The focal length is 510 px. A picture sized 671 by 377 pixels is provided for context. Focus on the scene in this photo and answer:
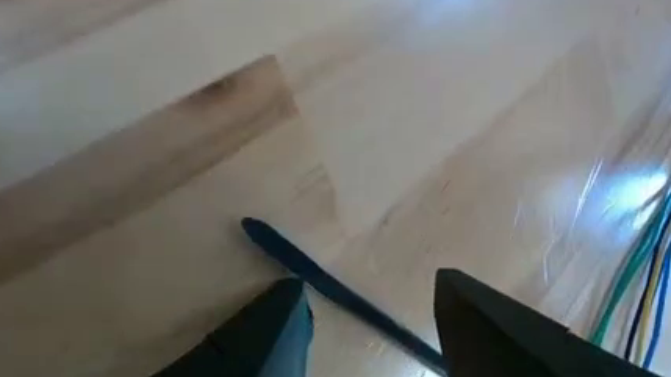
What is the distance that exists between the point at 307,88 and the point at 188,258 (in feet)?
0.125

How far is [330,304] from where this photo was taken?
102 millimetres

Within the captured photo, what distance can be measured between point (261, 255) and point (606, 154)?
13.9 centimetres

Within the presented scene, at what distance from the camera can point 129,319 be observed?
7.9 centimetres

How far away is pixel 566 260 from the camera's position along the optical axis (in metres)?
0.162

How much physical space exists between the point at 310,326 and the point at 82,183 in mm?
49

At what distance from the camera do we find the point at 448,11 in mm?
121

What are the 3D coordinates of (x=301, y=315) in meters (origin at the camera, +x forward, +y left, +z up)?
(0.089, 0.006, -0.022)

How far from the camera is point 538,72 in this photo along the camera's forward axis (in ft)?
0.482

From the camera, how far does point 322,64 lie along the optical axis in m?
0.099

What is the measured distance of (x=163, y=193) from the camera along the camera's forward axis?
0.081m

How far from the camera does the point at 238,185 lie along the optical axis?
89 millimetres

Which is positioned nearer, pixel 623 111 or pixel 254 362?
pixel 254 362

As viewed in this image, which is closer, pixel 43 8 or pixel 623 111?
pixel 43 8

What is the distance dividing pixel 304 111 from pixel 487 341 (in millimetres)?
52

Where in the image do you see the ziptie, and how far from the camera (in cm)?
[341, 294], 10.4 cm

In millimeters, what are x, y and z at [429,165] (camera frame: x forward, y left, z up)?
(119, -22, 5)

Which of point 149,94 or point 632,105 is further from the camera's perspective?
point 632,105
